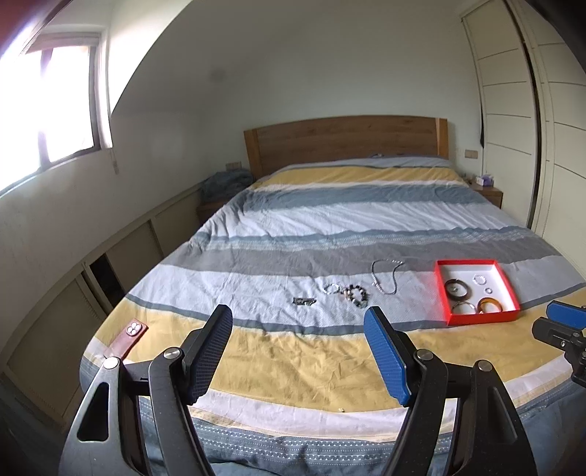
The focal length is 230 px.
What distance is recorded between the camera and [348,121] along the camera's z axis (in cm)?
165.9

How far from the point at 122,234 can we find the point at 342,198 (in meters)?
1.347

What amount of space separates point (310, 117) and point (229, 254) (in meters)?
1.535

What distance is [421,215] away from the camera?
891 millimetres

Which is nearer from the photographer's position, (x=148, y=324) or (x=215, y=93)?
(x=148, y=324)

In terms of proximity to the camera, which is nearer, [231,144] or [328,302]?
[328,302]

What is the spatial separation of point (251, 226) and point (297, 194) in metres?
0.482

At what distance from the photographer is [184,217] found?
67.30 inches

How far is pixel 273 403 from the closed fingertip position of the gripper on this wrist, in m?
0.296

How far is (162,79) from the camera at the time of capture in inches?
46.07

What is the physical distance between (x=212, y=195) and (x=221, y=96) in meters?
0.995

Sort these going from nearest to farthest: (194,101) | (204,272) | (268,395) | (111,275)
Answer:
(268,395) < (204,272) < (111,275) < (194,101)

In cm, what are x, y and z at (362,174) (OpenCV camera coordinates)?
(44.3, -52.6, 147.4)

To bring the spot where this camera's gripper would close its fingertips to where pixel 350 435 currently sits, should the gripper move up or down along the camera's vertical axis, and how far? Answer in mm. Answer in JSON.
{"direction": "down", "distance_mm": 246}

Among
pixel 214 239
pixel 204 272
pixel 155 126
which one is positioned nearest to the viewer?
pixel 204 272

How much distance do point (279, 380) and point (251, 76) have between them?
223.2 cm

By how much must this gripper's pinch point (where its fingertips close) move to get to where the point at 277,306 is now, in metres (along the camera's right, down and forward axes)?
(-0.050, 0.103, 0.411)

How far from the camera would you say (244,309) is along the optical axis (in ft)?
1.743

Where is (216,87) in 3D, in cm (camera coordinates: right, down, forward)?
(-79.1, -156.2, 165.8)

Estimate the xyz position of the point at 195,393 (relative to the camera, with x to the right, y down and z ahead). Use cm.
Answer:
(-3.8, 5.3, 6.4)

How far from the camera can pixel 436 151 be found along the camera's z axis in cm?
161.7

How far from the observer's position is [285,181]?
5.085ft

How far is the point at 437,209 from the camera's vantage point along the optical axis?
923mm

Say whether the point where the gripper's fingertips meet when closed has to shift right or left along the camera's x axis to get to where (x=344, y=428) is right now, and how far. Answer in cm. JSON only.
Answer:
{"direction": "right", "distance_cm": 7.2}

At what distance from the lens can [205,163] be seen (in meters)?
1.982

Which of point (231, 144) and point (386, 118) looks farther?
point (231, 144)

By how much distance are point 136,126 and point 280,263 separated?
141.9 centimetres
